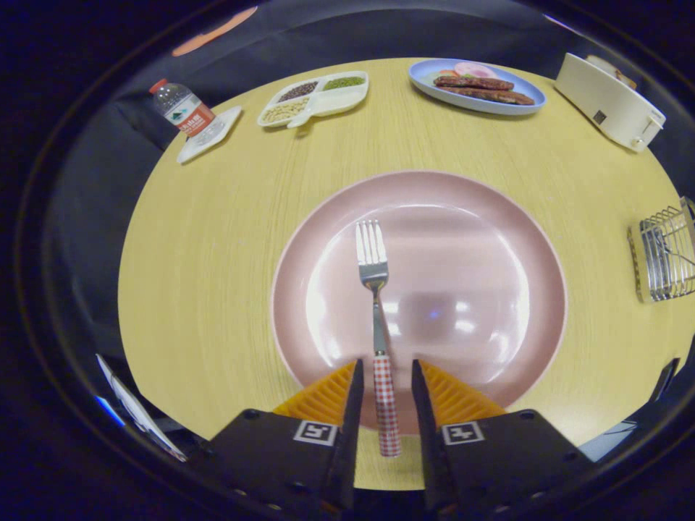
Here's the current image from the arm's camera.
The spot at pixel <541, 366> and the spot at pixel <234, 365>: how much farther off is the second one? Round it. 3 inches
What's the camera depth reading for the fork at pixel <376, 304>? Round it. 6 inches
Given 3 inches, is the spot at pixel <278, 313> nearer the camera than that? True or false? false
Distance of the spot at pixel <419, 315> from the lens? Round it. 6 inches
